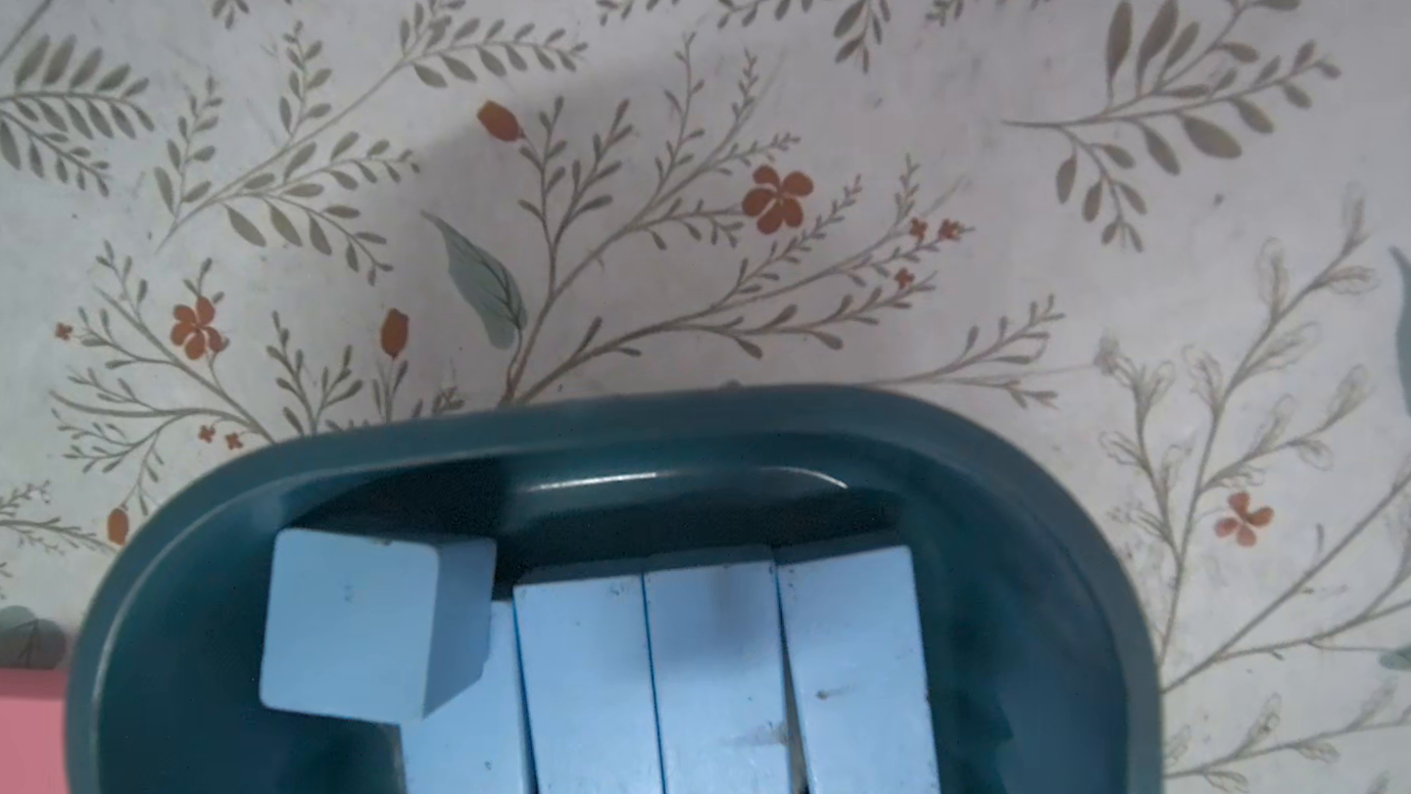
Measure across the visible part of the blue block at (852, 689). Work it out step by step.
Actual span ≈ 2.8 cm
Edges: (795, 697), (926, 680)
Span in the image = √((926 − 795)² + (697 − 680)²) = 132 px
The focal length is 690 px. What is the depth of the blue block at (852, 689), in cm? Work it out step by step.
Depth = focal length × actual span ÷ span in the image = 690 × 2.8 ÷ 132 = 14.6 cm
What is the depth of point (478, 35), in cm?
15.0
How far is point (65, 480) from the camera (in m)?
0.17
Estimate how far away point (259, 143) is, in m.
0.15
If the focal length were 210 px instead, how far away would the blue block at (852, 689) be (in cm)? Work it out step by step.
Depth = focal length × actual span ÷ span in the image = 210 × 2.8 ÷ 132 = 4.5 cm
